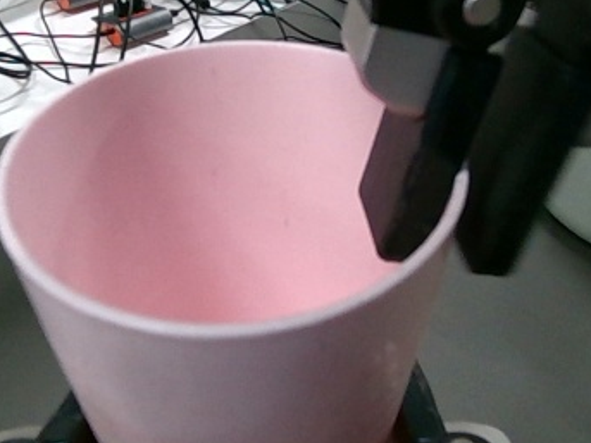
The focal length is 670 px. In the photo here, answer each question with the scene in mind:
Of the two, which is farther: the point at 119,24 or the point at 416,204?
the point at 119,24

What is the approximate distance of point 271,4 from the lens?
1.003 metres

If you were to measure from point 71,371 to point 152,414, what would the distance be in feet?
0.050

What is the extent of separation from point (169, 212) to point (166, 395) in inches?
2.49

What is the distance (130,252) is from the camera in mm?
143

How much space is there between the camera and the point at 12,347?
1.791 feet

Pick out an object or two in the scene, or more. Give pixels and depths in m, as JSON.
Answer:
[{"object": "cup", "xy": [226, 261], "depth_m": 0.160}]

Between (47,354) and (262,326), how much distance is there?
0.515 metres

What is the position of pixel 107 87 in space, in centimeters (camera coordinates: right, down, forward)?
(-3.5, -2.5, 12.3)

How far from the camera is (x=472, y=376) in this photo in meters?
0.608

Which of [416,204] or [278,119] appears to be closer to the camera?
[416,204]

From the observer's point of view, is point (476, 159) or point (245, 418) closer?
point (245, 418)

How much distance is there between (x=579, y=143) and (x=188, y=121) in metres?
0.075

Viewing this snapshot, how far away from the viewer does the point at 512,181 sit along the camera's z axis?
0.111 m

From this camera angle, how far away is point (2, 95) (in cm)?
76.3

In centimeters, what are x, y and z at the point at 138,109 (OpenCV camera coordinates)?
(-3.1, -2.2, 12.9)

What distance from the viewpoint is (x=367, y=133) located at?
0.131 m

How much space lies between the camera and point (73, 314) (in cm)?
8.2
